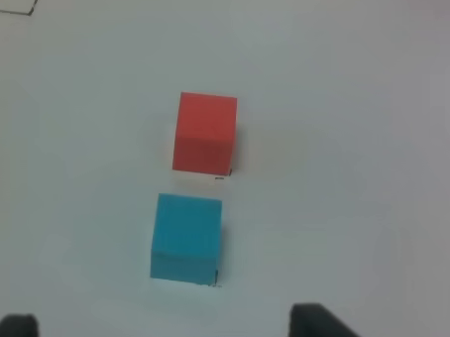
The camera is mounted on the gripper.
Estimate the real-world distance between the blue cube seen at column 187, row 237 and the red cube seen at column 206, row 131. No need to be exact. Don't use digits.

Eight centimetres

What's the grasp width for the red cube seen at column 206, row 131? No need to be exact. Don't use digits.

Four centimetres

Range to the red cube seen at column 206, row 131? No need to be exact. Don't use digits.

Forty-one centimetres

